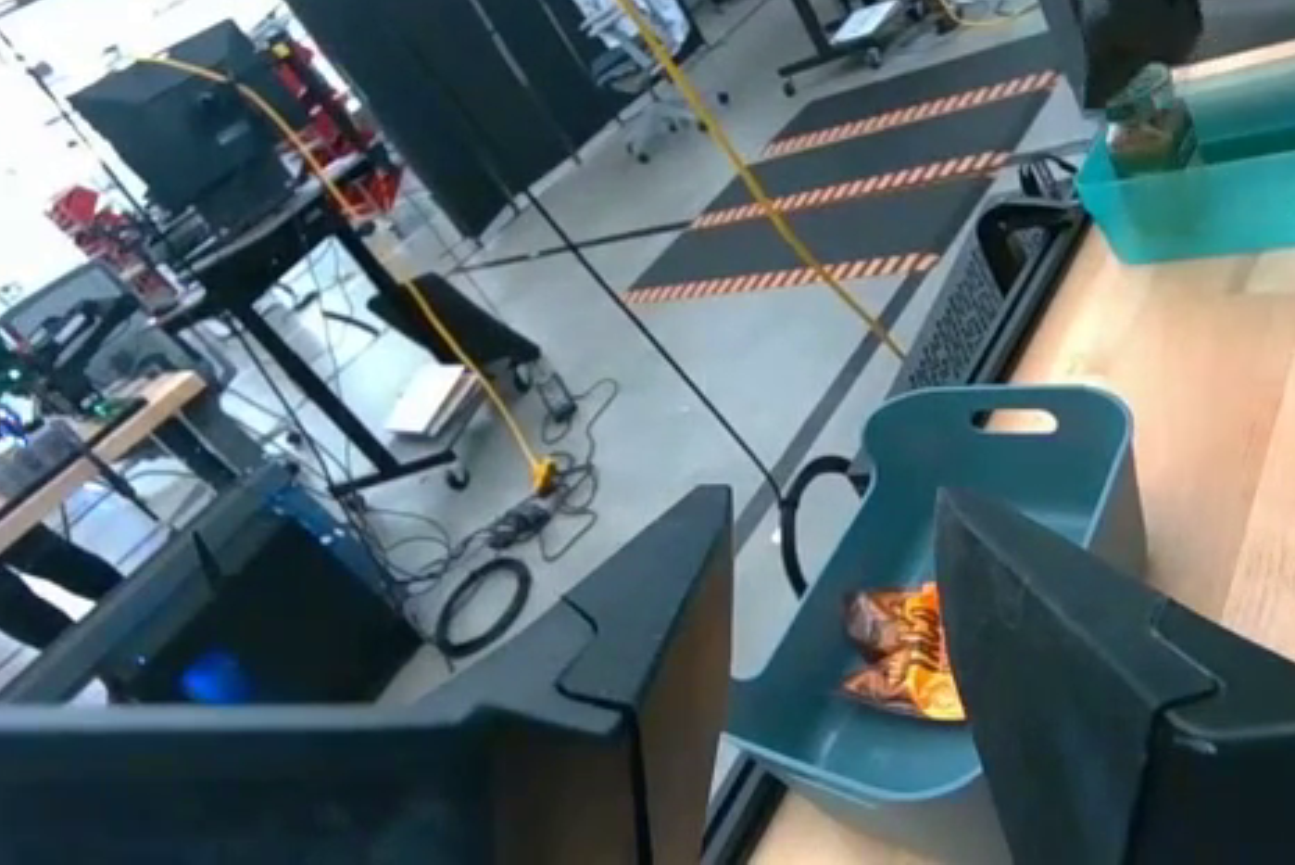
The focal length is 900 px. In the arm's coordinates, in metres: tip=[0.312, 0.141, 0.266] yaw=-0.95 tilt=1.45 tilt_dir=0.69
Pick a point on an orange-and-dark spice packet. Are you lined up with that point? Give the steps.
Orange-and-dark spice packet: pixel (901, 685)
Spot straight below the gripper: below the picture
Error right in the picture ≈ -0.069 m
Error up in the picture ≈ 0.204 m
Picture right, in the arm's axes = (cos(yaw), sin(yaw)) = (cos(-0.95), sin(-0.95)) = (0.582, -0.813)
Picture up, in the arm's axes = (-sin(yaw), cos(yaw)) = (0.813, 0.582)
Move = error right · picture right + error up · picture up = -0.069 · (0.582, -0.813) + 0.204 · (0.813, 0.582) = (0.126, 0.175) m
New position = tip + move = (0.312, 0.141) + (0.126, 0.175) = (0.438, 0.316) m
Distance to move = √(0.126² + 0.175²) = 0.216 m
Lined up (within 0.02 m)? 0.216 ≥ 0.02, so no
